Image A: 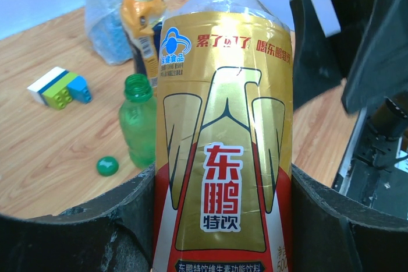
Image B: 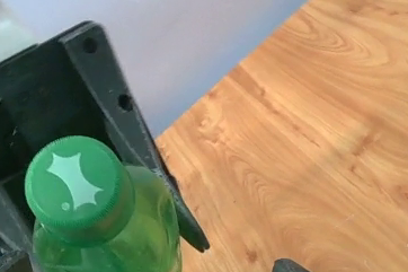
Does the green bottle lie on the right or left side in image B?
left
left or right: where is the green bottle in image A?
left
